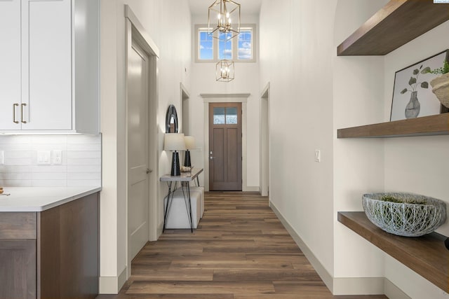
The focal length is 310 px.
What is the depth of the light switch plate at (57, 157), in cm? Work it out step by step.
Endpoints: (57, 150), (57, 164)
Actual size ≈ 11.7 cm
Size in the image = 164 - 150 = 14 px
Depth = focal length × actual size / size in the image = 310 × 11.7 / 14 = 259.1 cm
